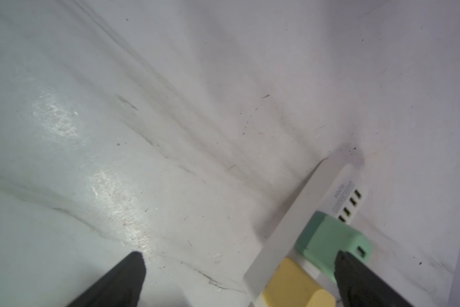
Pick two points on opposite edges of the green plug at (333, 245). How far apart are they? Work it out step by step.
True span ≈ 4.4 cm
Endpoints: (316, 266), (350, 226)
Apparent span = √((350 − 316)² + (266 − 226)²) = 52 px
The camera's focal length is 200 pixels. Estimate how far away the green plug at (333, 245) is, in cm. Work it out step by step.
Depth = focal length × true span ÷ apparent span = 200 × 4.4 ÷ 52 = 16.9 cm
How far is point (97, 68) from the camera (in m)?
0.144
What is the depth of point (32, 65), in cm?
13.5
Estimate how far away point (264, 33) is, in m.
0.165
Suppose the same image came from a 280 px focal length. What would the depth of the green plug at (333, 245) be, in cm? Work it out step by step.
Depth = focal length × true span ÷ apparent span = 280 × 4.4 ÷ 52 = 23.7 cm
